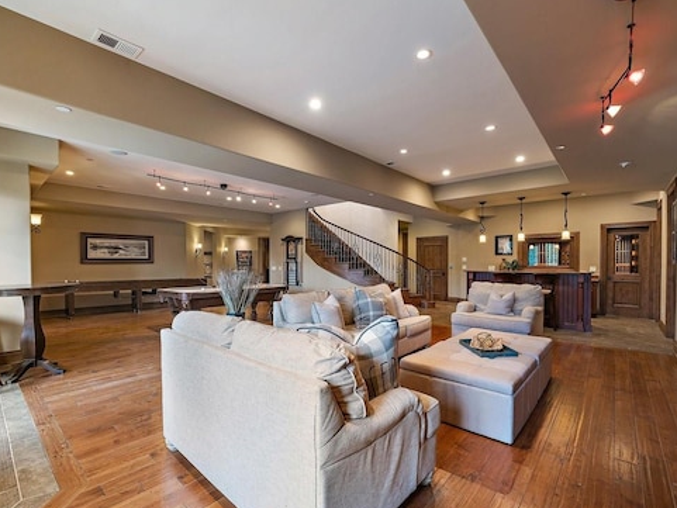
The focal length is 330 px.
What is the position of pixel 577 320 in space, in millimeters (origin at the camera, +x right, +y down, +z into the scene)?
(4627, 1289, 6281)

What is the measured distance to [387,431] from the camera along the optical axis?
5.24 feet

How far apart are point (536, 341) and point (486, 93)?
103 inches

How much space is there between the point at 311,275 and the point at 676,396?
774 centimetres

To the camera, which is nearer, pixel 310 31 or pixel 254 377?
pixel 254 377

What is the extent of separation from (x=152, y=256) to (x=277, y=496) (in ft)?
32.6

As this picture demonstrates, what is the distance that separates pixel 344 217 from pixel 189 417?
9116 mm

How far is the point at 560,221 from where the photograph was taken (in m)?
8.24

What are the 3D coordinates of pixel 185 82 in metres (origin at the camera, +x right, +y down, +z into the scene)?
(-1.43, -1.60, 3.21)

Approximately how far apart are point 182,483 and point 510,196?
7.16 metres

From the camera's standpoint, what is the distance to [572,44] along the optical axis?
2041 mm

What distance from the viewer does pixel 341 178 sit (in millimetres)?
4954

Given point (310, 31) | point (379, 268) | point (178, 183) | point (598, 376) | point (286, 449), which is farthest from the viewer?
point (379, 268)

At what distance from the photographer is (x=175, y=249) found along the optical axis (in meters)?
10.3

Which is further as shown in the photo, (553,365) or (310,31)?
(553,365)

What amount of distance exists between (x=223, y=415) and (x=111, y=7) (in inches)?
106

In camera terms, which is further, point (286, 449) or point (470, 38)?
point (470, 38)

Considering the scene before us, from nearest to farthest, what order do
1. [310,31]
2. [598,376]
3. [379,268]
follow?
[310,31] → [598,376] → [379,268]

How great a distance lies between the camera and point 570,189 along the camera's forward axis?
612 centimetres

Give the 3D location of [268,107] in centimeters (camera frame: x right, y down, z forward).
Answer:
(-75, -158, 369)

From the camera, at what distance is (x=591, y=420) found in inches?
109

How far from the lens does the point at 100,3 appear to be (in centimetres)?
224

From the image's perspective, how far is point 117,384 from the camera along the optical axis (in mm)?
3698
